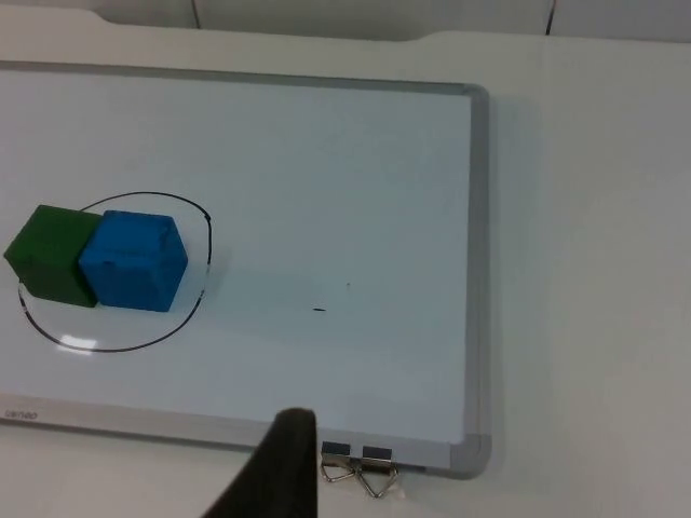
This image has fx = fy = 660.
<question>Does the blue cube @ 133,261 come in narrower than 12 cm? Reply YES or NO.</question>
<answer>YES</answer>
<question>Considering only horizontal position, should the green cube @ 44,253 be moved right or left to be centred in the frame?</question>
<answer>right</answer>
<question>If the camera stays put, does the blue cube @ 133,261 need to go right or left to end up horizontally centred?</question>
<answer>right</answer>
